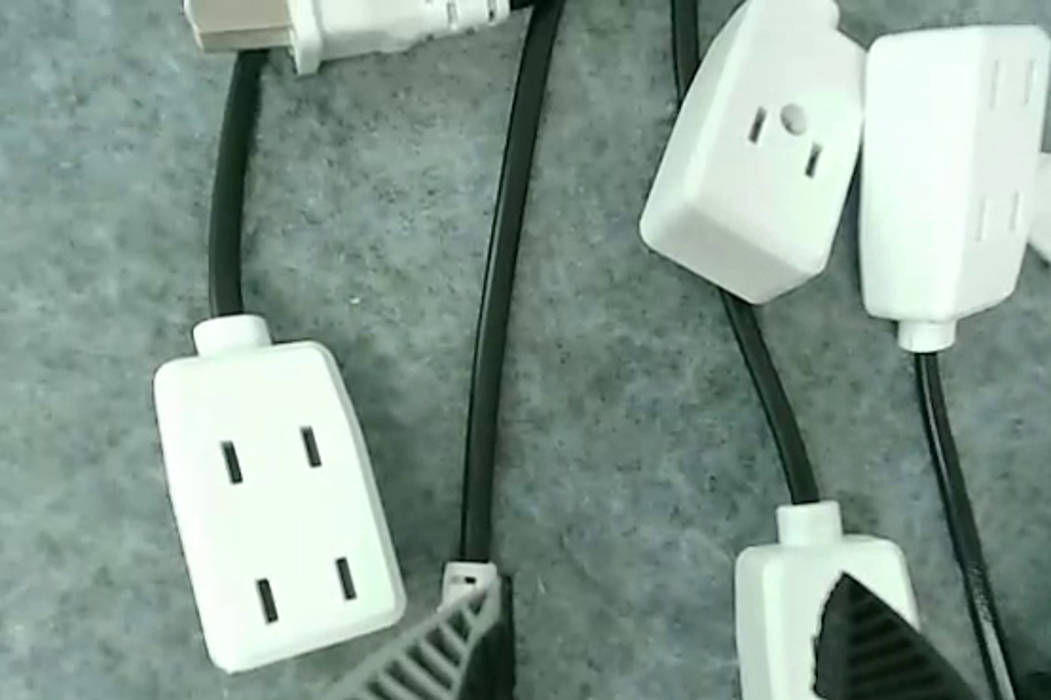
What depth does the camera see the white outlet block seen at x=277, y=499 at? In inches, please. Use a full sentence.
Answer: The distance from the camera to the white outlet block seen at x=277, y=499 is 5 in.
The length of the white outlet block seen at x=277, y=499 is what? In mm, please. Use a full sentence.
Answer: The estimated length of the white outlet block seen at x=277, y=499 is 50 mm.
